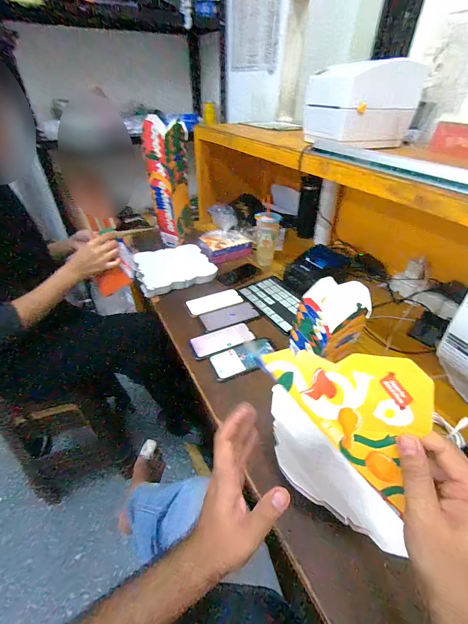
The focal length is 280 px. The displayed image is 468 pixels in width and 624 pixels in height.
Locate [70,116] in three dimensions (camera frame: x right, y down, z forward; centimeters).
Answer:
(-83.9, -100.4, 144.4)

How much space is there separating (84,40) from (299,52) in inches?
39.98

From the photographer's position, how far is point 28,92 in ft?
4.250

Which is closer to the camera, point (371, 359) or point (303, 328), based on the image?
point (371, 359)

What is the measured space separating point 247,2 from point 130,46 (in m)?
0.635

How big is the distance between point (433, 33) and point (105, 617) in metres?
1.292

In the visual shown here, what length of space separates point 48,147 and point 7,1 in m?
0.492

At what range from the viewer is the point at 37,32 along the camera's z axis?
3.871 feet

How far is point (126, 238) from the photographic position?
44.32 inches

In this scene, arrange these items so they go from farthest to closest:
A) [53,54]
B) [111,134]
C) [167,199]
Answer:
[111,134]
[53,54]
[167,199]

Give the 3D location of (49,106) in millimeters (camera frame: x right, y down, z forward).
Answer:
(-883, -987, 1347)

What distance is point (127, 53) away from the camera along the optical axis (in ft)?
4.778

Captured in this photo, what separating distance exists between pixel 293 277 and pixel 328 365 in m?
0.631

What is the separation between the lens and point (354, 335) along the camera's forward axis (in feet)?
1.882

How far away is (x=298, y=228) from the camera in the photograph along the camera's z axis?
119.5 cm

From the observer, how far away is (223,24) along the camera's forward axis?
1.351m

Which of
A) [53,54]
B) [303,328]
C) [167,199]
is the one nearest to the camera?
[303,328]

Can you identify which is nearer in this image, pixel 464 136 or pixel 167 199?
pixel 464 136

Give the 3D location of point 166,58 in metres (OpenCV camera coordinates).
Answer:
(-0.374, -1.401, 1.551)

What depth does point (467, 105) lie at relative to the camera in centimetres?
70.4

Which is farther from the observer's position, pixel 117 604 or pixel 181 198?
pixel 181 198

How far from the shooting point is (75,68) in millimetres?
1355

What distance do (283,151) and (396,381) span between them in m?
0.627
